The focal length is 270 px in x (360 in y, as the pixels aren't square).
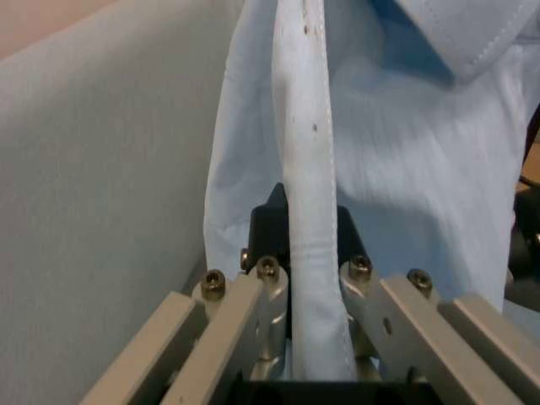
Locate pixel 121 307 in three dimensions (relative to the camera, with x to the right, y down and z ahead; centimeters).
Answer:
(-23.6, 12.5, 43.8)

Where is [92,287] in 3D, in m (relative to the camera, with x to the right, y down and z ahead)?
(-0.250, 0.089, 0.386)

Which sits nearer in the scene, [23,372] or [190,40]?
[23,372]

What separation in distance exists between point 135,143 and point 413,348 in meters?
0.452

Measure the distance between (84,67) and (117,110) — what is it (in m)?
0.057

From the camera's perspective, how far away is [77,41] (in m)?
0.359

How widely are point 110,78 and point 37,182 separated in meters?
0.143

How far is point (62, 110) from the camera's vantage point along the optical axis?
32.7 cm

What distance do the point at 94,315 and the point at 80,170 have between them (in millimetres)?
159

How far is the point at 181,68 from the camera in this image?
51.3 centimetres

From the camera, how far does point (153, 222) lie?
0.488 metres

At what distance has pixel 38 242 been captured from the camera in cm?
31.5

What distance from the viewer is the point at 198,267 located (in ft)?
2.078

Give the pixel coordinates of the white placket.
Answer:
[311, 210]

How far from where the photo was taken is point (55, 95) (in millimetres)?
320

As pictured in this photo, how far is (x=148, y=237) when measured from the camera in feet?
1.569

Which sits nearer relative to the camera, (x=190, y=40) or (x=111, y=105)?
(x=111, y=105)

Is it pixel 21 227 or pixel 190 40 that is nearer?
pixel 21 227
